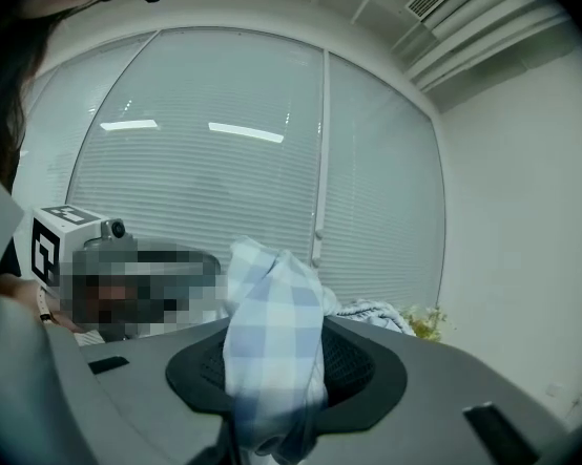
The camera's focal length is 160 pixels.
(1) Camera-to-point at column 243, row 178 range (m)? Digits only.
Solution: 0.524
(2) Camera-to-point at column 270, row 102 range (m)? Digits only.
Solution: 0.555
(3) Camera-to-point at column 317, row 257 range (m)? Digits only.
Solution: 0.587
